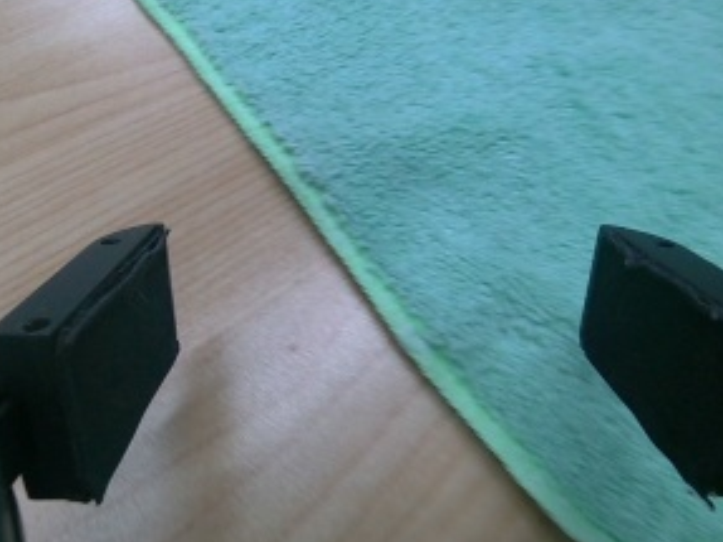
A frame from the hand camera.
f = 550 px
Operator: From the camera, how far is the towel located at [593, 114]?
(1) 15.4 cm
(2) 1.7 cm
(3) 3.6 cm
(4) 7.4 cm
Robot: (1) 15.4 cm
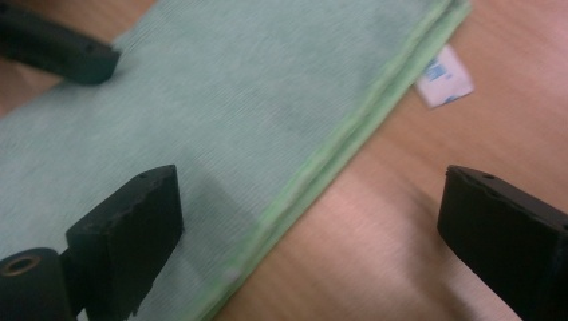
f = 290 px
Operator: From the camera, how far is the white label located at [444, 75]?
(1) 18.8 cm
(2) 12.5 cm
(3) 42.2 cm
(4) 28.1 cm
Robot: (2) 12.5 cm
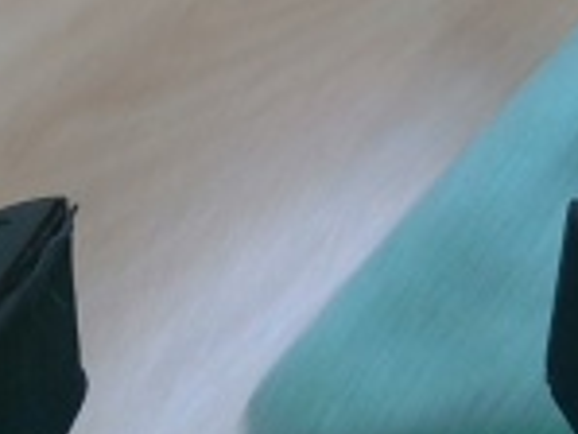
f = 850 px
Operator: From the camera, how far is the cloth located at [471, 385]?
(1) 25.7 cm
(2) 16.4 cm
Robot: (2) 16.4 cm
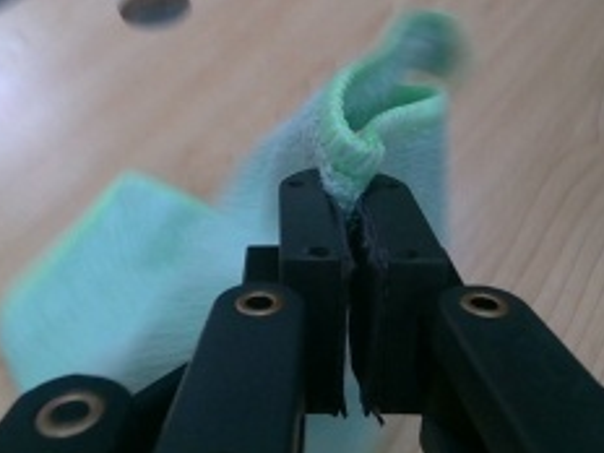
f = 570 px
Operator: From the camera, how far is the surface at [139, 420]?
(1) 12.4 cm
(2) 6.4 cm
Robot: (2) 6.4 cm
